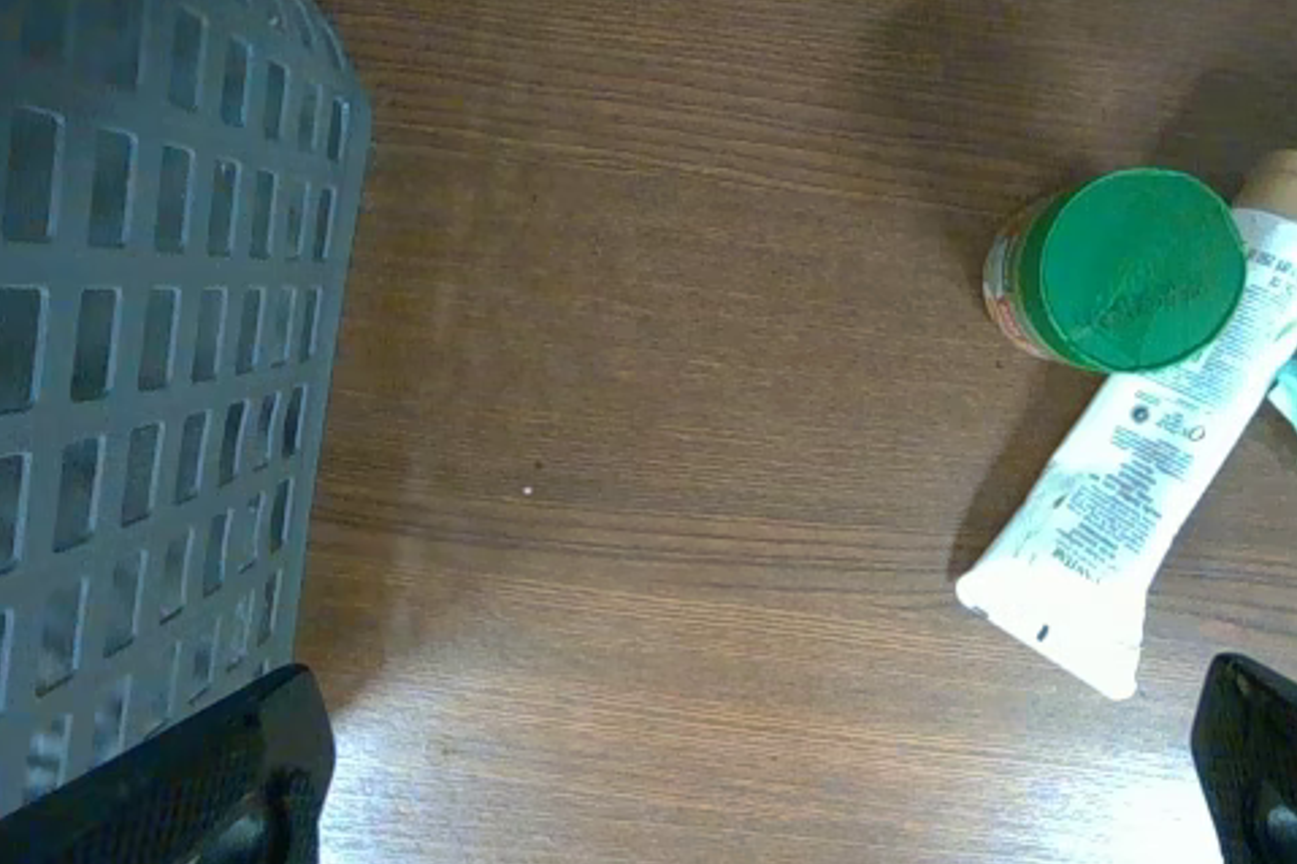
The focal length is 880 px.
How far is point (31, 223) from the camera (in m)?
0.18
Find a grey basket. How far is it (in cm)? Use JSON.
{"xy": [136, 109], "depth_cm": 20.3}
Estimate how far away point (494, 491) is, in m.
0.37
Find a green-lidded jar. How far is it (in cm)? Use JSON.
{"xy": [1119, 261], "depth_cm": 27.7}
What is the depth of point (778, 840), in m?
0.39
